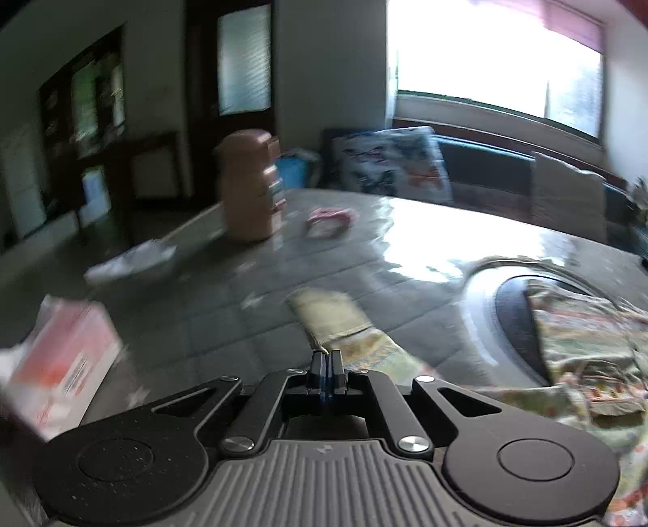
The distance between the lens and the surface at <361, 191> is 148.0 centimeters.
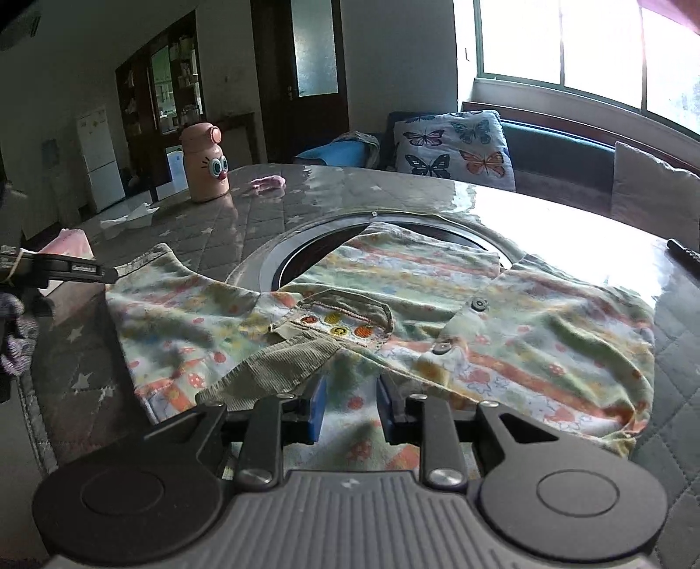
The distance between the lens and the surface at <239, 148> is 265.6 centimeters.
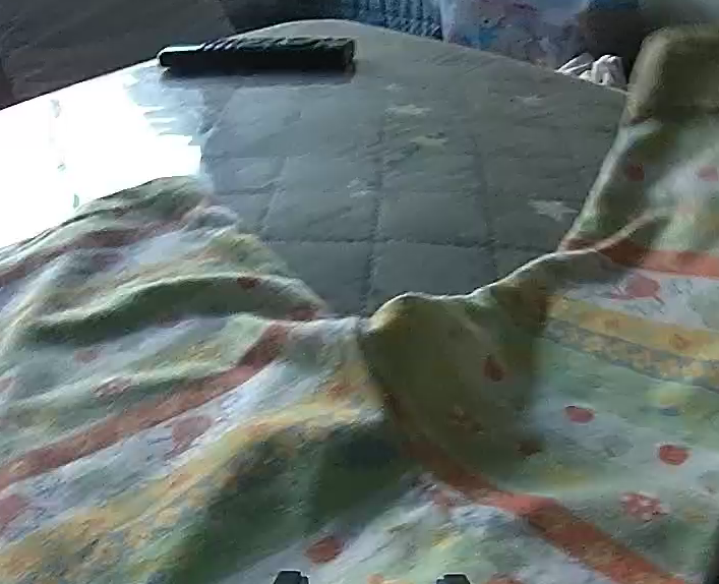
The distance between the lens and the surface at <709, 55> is 28.4 centimeters.
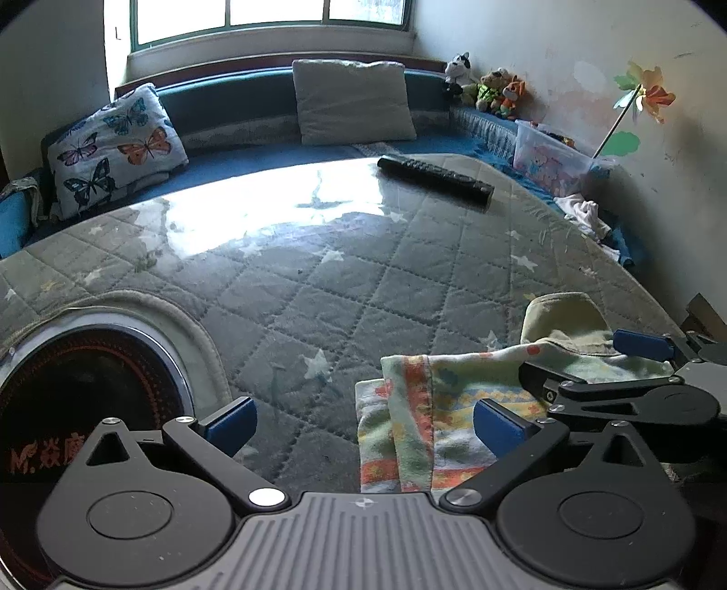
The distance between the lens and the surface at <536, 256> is 33.3 centimeters.
